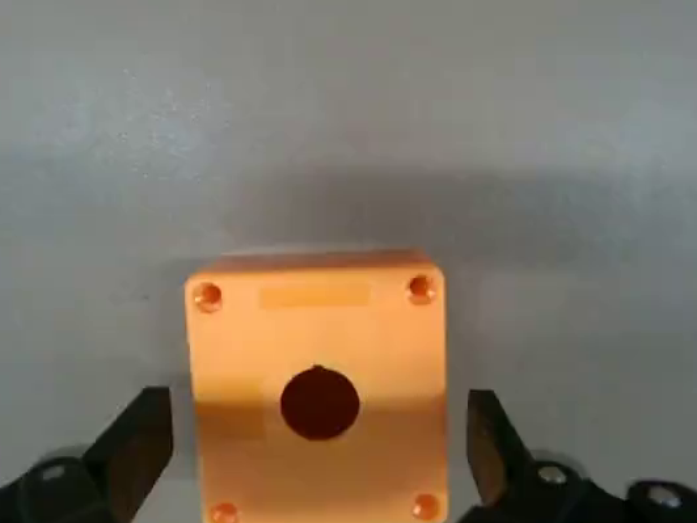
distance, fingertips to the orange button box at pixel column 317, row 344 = 25 mm.
